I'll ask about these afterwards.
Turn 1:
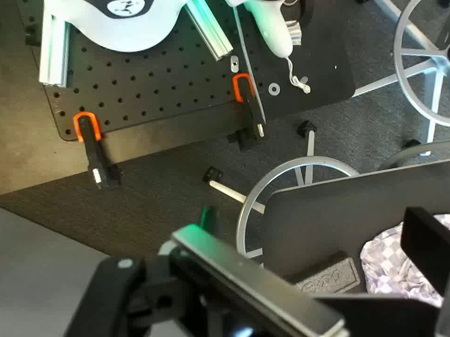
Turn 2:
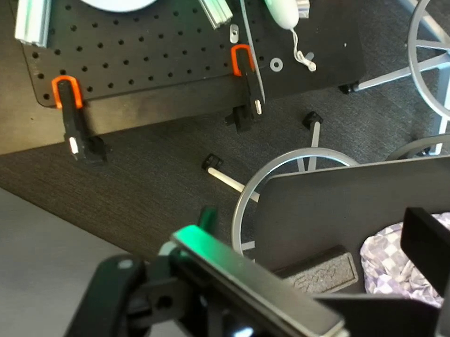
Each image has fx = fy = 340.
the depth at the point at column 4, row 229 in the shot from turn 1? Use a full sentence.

The range from the camera to the point at column 4, row 229 in the shot from turn 1 is 1054 mm.

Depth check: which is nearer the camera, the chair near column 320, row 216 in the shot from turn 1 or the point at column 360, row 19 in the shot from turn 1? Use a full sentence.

Depth-wise, of the chair near column 320, row 216 in the shot from turn 1 and the point at column 360, row 19 in the shot from turn 1, the nearer is the chair near column 320, row 216 in the shot from turn 1.

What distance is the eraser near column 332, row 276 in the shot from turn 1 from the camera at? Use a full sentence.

The eraser near column 332, row 276 in the shot from turn 1 appears at a camera distance of 535 mm.

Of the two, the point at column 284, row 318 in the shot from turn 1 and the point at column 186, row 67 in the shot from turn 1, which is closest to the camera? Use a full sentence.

Looking at the point at column 284, row 318 in the shot from turn 1 and the point at column 186, row 67 in the shot from turn 1, the camera sits closer to the point at column 284, row 318 in the shot from turn 1.

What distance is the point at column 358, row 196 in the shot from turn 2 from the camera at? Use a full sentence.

As far as I can tell, the point at column 358, row 196 in the shot from turn 2 is 504 mm from the camera.

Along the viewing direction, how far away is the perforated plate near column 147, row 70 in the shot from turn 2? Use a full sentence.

In camera coordinates, the perforated plate near column 147, row 70 in the shot from turn 2 has a depth of 477 mm.

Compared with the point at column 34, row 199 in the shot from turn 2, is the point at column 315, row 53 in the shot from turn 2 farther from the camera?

no

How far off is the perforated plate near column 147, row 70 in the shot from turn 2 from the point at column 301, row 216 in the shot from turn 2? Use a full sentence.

Measured in 3D, the distance from the point at column 301, row 216 in the shot from turn 2 to the perforated plate near column 147, row 70 in the shot from turn 2 is 299 mm.

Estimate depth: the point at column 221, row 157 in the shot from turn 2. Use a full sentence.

The point at column 221, row 157 in the shot from turn 2 is at a depth of 1305 mm.

